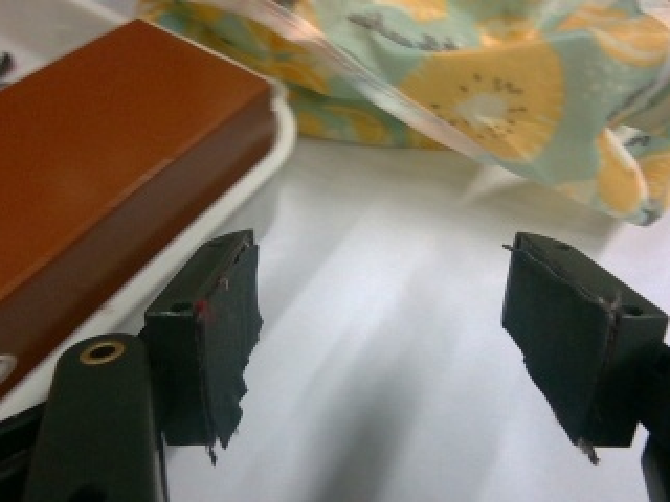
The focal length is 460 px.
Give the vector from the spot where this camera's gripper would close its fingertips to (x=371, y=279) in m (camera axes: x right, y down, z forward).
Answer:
(0.001, 0.002, 0.040)

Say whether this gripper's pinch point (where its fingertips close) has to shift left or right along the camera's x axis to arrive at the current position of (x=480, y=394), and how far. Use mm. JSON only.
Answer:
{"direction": "right", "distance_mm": 32}

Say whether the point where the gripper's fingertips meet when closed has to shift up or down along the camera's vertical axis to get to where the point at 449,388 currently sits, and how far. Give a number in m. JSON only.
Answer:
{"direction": "down", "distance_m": 0.033}

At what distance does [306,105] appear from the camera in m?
0.18

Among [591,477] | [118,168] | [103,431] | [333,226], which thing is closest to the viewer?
[103,431]

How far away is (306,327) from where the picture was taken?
141 millimetres

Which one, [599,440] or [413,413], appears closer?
[599,440]

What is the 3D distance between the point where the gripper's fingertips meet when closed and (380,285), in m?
0.04

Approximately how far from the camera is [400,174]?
0.599ft

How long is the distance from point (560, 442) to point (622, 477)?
0.02 meters

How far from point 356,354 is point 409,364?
16 millimetres

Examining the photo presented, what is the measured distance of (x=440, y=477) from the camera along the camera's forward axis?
0.396ft

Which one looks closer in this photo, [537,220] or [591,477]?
[591,477]

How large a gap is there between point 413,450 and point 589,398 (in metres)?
0.07

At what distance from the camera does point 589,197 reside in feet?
0.47

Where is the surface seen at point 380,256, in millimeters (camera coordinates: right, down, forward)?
(16, 2, 159)

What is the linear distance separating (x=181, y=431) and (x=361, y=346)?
0.256 feet

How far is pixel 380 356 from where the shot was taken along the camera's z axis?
0.453 feet

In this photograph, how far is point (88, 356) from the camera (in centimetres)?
6.1

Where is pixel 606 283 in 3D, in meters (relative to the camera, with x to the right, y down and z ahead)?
(0.039, 0.005, 0.065)

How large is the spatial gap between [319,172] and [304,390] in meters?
0.09

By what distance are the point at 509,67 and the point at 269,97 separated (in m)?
0.07

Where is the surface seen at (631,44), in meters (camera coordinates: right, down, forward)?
(0.080, -0.056, 0.121)

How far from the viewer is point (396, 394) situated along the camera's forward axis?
0.13 meters

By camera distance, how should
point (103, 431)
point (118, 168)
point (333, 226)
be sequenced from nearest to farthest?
point (103, 431)
point (118, 168)
point (333, 226)

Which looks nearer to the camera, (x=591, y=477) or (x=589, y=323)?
(x=589, y=323)

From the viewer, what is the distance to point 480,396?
135 mm
